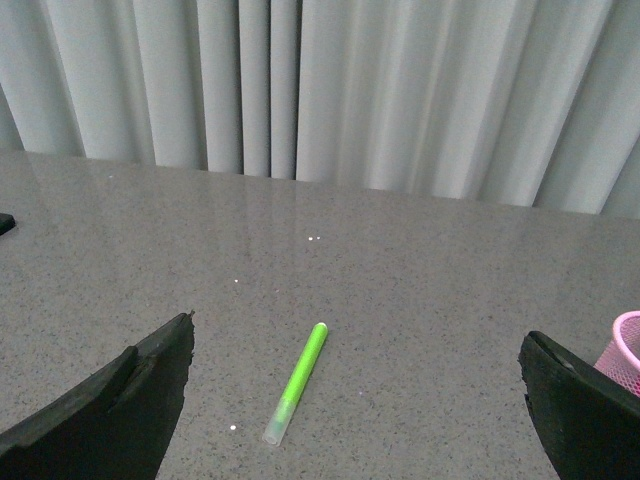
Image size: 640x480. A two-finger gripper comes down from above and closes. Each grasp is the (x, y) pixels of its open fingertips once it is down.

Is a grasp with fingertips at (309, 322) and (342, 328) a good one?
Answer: No

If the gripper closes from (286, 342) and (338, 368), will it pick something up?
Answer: Yes

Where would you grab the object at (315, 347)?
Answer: [[285, 367], [321, 378]]

